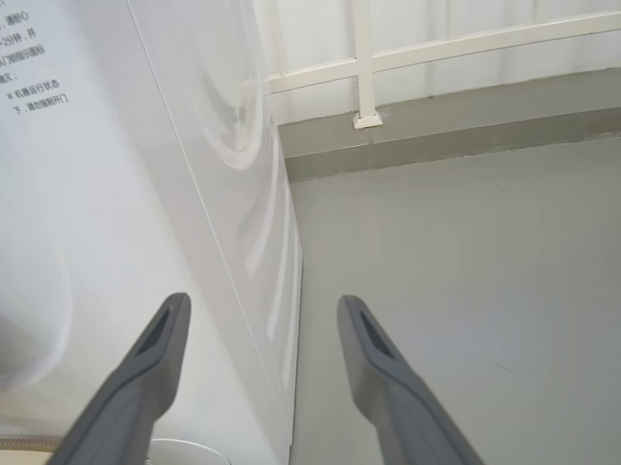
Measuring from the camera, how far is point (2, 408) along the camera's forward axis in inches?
12.47

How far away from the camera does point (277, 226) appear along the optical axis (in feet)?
1.517

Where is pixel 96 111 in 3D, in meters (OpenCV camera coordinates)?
(-0.087, -0.050, 0.142)

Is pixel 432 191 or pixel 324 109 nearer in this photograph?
pixel 432 191

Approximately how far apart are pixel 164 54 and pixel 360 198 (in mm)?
638

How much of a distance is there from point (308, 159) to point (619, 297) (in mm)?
575

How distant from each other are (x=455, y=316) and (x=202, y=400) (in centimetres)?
38.5

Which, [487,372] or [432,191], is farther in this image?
[432,191]

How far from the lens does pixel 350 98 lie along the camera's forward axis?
2.971 ft

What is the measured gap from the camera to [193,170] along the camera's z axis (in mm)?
215

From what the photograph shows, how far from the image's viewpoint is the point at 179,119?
0.202m

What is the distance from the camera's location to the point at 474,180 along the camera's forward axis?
78.2cm

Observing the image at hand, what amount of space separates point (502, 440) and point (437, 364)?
0.104m

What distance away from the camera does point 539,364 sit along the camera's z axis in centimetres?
46.8

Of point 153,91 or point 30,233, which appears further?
point 30,233

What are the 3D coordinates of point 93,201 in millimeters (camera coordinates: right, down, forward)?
(-105, -15, 168)

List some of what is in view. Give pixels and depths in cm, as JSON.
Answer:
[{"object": "machine", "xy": [161, 160], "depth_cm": 17.7}, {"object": "white railing", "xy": [366, 63], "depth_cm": 80.9}]

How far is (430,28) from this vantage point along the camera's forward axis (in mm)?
799
